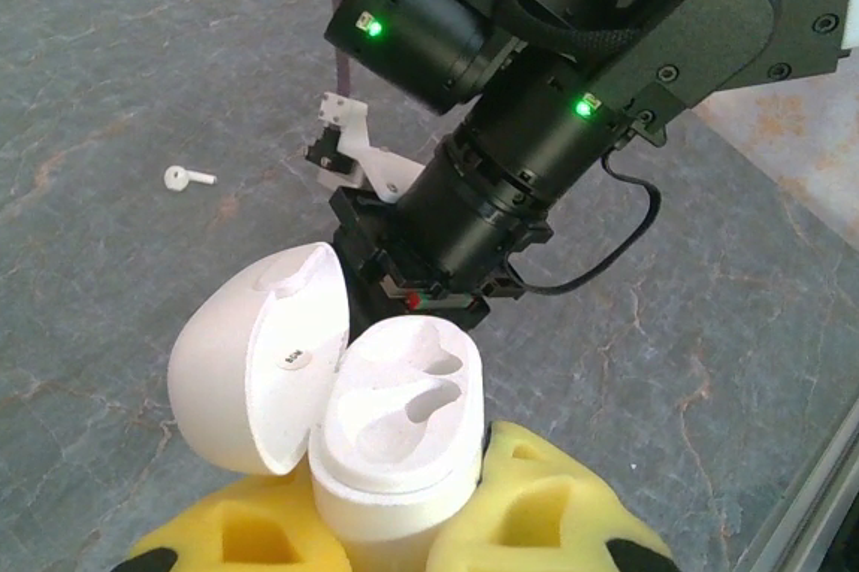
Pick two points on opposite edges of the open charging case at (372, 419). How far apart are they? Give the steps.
Real size ≈ 3.9 cm
Endpoints: (199, 309), (475, 484)
Size in the image = √((475 - 199)² + (484 - 309)²) = 327 px
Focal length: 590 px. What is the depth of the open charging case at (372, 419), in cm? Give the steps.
Distance from the camera = focal length × real size / size in the image = 590 × 3.9 / 327 = 7.0 cm
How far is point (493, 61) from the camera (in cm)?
22.1
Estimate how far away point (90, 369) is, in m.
0.302
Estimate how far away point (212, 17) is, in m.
0.514
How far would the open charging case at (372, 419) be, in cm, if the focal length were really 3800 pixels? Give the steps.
Distance from the camera = focal length × real size / size in the image = 3800 × 3.9 / 327 = 45.3 cm
